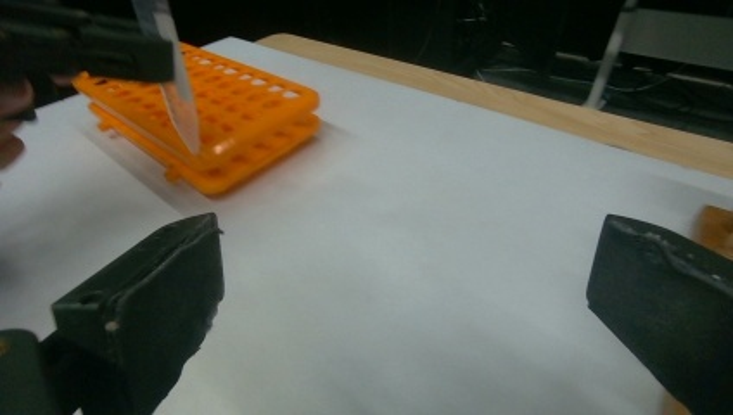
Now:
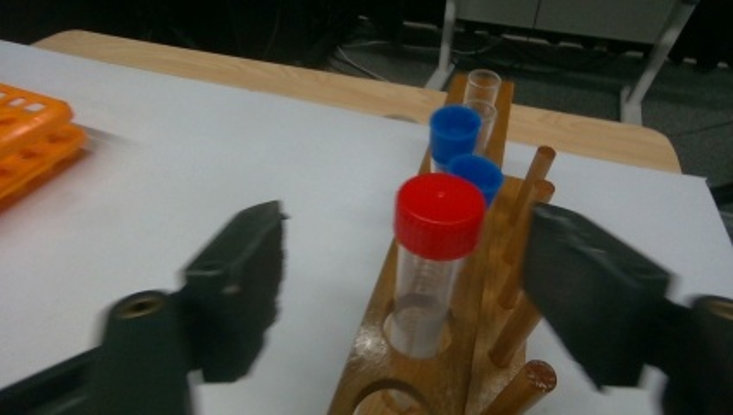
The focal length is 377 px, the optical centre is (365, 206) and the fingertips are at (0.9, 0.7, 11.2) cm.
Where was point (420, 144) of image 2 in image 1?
[660, 180]
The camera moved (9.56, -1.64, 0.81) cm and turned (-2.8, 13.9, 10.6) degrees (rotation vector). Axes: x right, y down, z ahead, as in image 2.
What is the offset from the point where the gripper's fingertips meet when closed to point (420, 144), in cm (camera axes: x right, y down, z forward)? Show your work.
Match in image 1: (660, 180)
Lens distortion: small
Corrected for the turn = (660, 180) rotated by (2.8, -13.9, -10.6) degrees = (526, 127)
Parallax in x = 526 - 420 = 106 px
Pixels from centre = 526 - 365 = 161 px
Depth = (focal length · move right - pixels from centre · move ahead) / parallax = (377 · 9.56 - 161 · 0.81) / 106 = (3604.12 - 130.41) / 106 = 3473.71 / 106 = 32.8 cm
Right of the camera = (x - centre x) · depth / focal length = (420 - 365) · 32.8 / 377 = 4.8 cm
Down from the camera = (y - centre y) · depth / focal length = (144 - 206) · 32.8 / 377 = -5.4 cm
From the fingertips = (right, down, depth) - fingertips = (4.8, -5.4, 32.8) - (0.9, 0.7, 11.2) = (3.9, -6.1, 21.6) cm
Is that point where the fingertips would close? no
